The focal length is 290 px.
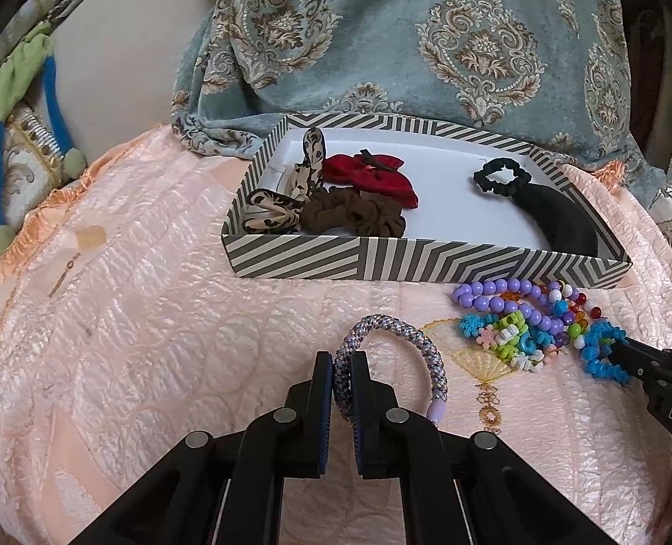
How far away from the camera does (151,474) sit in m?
0.047

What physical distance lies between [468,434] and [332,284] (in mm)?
112

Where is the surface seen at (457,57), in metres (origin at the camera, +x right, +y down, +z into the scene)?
(0.172, -0.317, 0.297)

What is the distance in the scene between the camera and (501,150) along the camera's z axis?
12.09 inches

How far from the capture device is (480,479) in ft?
0.159

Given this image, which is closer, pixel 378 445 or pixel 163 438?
pixel 378 445

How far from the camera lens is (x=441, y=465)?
5.5 cm

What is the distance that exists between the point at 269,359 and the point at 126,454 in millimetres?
94

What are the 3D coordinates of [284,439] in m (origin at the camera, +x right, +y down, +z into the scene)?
(-0.015, 0.048, 0.071)

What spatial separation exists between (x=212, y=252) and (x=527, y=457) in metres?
0.230

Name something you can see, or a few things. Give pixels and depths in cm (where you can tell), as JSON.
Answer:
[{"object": "striped box", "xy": [430, 263], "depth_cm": 15.8}, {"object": "upright braided bracelet", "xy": [389, 342]}]

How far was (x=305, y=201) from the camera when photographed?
199mm

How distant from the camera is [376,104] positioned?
33.5 cm

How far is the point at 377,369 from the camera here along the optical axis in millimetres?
132

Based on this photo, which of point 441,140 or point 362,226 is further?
point 441,140

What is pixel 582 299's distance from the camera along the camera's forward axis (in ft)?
0.512

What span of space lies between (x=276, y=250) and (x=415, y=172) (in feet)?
0.606

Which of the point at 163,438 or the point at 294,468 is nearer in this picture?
the point at 294,468
